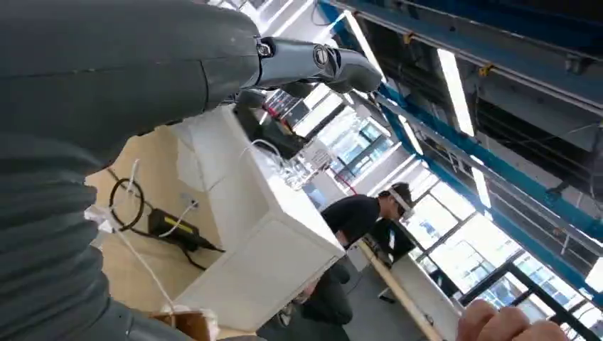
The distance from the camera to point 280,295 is 0.565 m.
